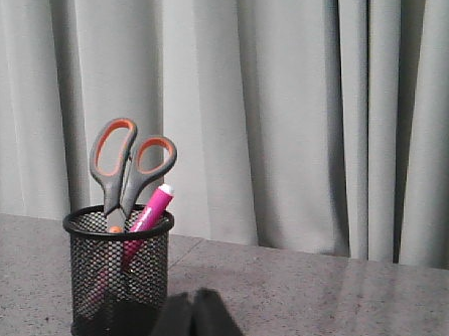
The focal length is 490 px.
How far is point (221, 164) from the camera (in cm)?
62.9
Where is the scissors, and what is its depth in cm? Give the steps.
Location: (123, 183)
Opposite edges: (91, 149), (143, 189)
Span in pixels = √((143 − 91)² + (189 − 149)²) = 66 px
Actual span ≈ 6.1 cm
Distance from the camera = focal length × actual span / span in pixels = 490 × 6.1 / 66 = 45.3 cm
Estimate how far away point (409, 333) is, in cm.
41.9
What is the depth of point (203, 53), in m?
0.599
